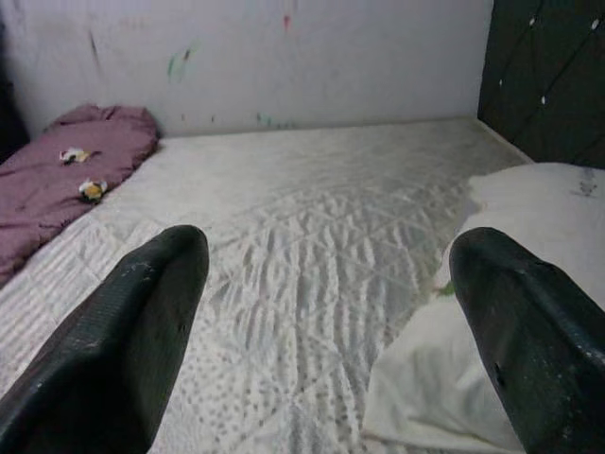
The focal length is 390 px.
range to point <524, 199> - 0.601 metres.
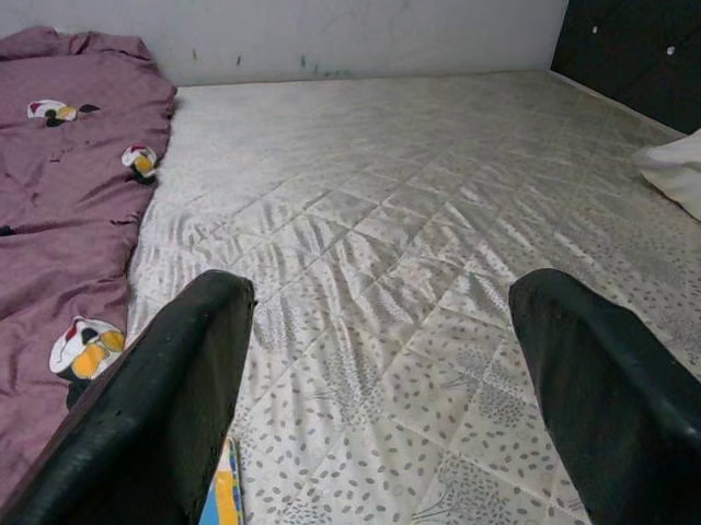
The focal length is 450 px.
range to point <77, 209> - 0.716 metres.
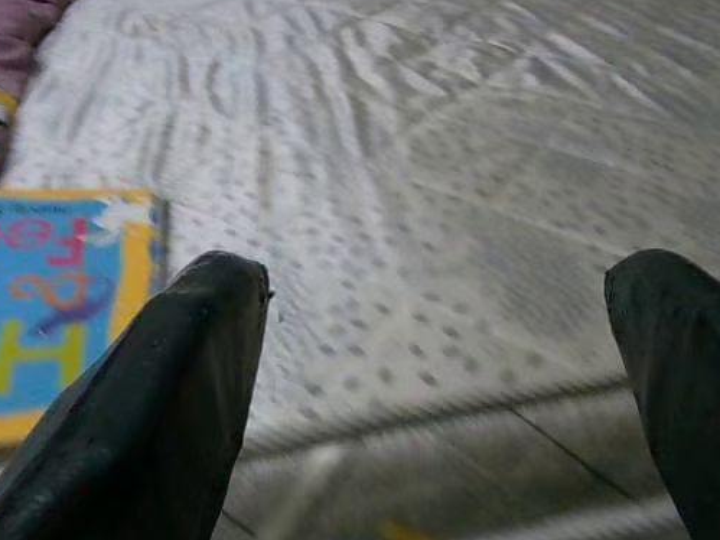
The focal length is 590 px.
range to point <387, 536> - 0.265 metres.
